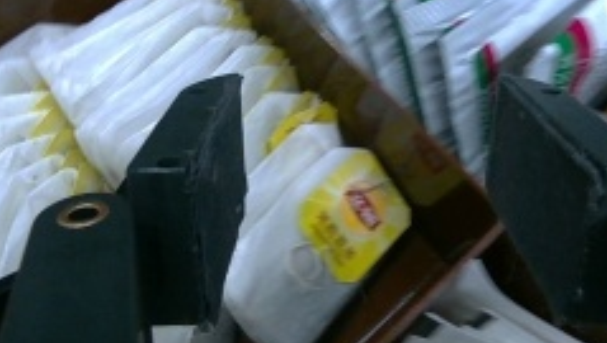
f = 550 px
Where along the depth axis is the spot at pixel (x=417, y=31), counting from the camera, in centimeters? 14.2
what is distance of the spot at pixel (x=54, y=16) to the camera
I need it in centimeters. 15.4
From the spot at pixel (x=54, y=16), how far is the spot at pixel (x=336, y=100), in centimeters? 8.3
